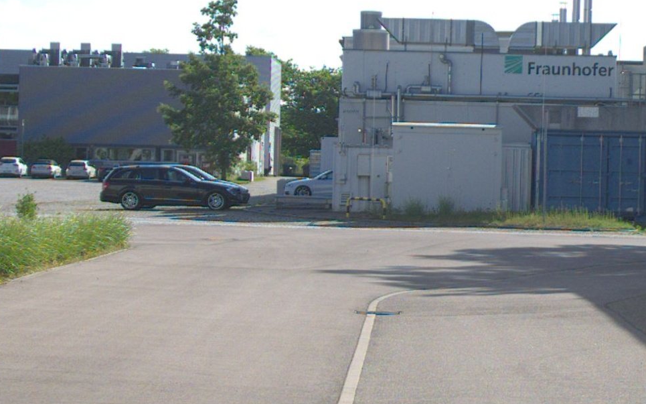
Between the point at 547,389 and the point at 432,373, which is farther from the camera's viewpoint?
the point at 432,373

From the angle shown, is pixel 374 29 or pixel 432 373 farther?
pixel 374 29

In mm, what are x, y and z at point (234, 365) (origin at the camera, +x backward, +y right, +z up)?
(-17554, -674, -1239)

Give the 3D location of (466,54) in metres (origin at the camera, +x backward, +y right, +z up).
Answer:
(-71.58, 4.47, 4.57)

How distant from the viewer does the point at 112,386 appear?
49.8 feet

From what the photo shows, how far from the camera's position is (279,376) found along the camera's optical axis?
1655cm

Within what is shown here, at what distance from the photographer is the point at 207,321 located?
72.1ft

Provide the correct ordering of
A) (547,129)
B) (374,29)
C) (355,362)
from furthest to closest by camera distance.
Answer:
1. (374,29)
2. (547,129)
3. (355,362)

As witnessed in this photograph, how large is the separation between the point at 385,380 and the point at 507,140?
4826 centimetres

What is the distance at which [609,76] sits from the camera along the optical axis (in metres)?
71.5

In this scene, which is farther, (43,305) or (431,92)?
(431,92)

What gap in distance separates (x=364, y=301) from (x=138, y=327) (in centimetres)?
632

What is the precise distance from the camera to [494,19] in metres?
71.8

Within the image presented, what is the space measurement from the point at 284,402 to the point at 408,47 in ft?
208

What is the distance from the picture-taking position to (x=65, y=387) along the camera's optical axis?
593 inches

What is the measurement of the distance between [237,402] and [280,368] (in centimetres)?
245

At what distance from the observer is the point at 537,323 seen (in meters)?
22.7

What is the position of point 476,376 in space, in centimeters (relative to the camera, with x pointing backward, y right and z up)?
(-1693, 114, -128)

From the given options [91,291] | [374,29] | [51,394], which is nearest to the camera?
[51,394]

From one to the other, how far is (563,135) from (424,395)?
50158 millimetres

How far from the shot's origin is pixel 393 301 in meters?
26.9

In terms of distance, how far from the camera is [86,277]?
28.0 meters

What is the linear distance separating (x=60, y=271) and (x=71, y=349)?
1088 centimetres
